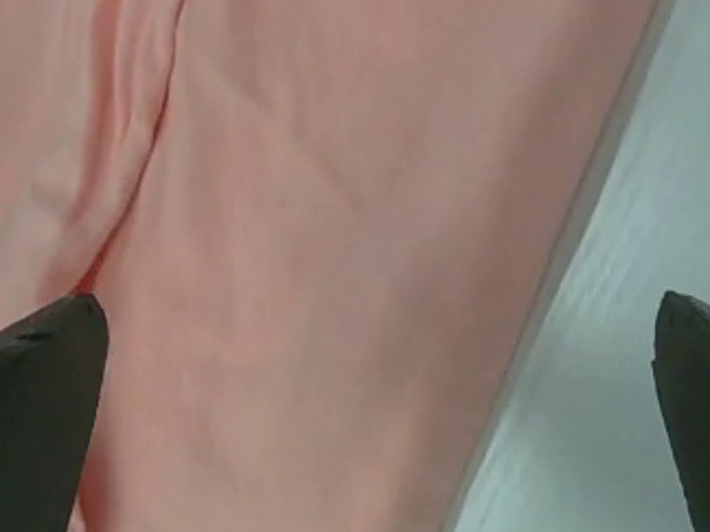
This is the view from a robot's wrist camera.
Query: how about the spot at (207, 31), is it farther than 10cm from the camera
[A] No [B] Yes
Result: B
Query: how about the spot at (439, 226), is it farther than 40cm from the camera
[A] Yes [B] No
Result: B
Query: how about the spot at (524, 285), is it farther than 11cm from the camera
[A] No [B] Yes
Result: B
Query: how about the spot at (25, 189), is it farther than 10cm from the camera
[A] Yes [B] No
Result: A
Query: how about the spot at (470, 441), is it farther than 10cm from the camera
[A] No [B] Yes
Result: B
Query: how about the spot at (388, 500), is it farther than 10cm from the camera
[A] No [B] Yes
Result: B
